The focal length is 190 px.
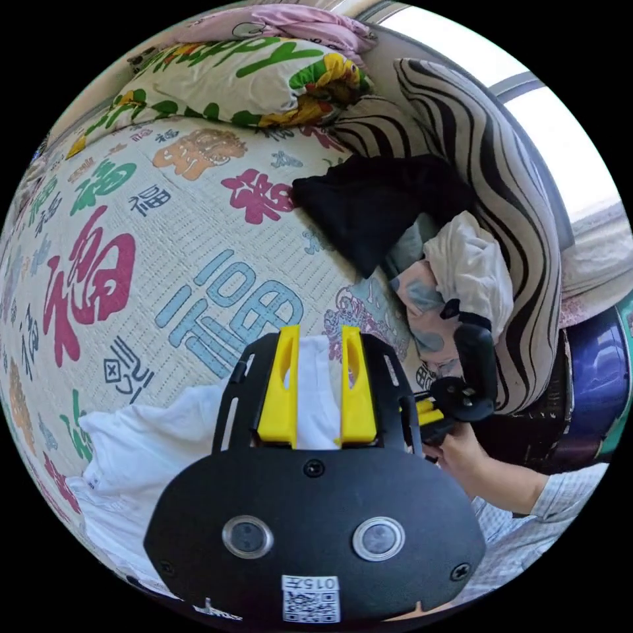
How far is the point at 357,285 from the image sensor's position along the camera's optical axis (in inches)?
14.37

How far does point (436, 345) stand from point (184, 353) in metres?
0.497

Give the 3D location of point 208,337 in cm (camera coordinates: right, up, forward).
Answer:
(-15.3, -1.9, 22.6)

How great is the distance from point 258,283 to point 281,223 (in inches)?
5.39

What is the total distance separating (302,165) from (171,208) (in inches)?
13.27

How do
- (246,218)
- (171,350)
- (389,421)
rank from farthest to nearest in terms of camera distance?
(246,218), (171,350), (389,421)

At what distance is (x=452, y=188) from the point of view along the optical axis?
0.306 m

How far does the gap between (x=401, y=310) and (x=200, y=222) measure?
456 mm

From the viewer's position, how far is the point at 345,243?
33.1 cm

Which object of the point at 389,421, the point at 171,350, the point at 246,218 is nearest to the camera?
the point at 389,421

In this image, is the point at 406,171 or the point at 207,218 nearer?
the point at 207,218

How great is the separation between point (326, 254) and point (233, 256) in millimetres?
173

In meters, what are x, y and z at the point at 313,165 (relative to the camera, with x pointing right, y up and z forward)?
(-0.017, 0.430, 0.394)

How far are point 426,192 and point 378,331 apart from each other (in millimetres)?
361

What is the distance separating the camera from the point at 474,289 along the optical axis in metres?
0.274

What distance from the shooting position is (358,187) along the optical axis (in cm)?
35.3

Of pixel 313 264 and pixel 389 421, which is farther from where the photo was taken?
pixel 313 264

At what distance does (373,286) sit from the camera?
38.8cm

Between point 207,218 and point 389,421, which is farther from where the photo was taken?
point 207,218

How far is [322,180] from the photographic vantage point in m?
0.350

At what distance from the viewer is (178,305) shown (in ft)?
0.702

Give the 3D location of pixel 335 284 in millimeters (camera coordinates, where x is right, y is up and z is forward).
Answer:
(29, 73, 340)

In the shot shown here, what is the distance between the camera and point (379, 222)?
33.9 centimetres
